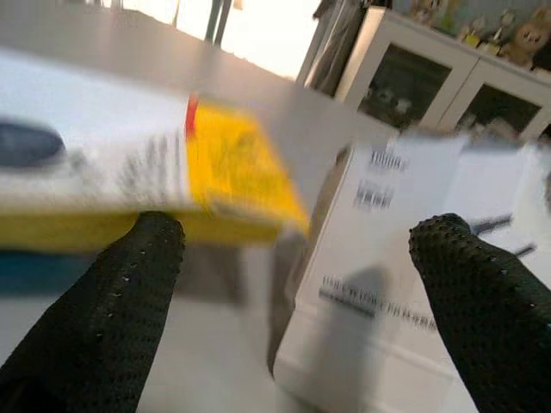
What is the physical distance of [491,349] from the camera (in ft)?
0.228

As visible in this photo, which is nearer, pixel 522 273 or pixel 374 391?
pixel 522 273

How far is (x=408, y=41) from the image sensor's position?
0.979 metres

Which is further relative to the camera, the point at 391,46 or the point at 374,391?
the point at 391,46

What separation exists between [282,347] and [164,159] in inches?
3.21

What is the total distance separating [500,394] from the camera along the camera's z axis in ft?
0.218

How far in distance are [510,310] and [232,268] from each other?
0.393 feet

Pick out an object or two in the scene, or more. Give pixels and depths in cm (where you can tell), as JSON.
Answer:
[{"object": "white package", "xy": [405, 268]}, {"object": "yellow package", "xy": [129, 173], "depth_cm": 11.5}, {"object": "glass-fronted cabinet", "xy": [421, 87]}]

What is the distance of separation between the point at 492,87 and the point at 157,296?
1.193 metres

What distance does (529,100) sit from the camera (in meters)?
1.010

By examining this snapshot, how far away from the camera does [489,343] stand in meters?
0.070

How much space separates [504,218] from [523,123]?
3.788ft

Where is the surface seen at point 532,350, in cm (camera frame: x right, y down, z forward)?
(4.5, 2.6, 6.0)

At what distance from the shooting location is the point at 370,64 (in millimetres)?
1021

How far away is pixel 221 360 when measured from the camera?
0.125 meters

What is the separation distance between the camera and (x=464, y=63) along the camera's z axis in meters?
0.986

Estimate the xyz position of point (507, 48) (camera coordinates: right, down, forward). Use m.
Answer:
(0.768, -0.501, 1.141)

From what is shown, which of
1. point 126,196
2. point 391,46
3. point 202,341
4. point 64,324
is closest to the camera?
point 64,324
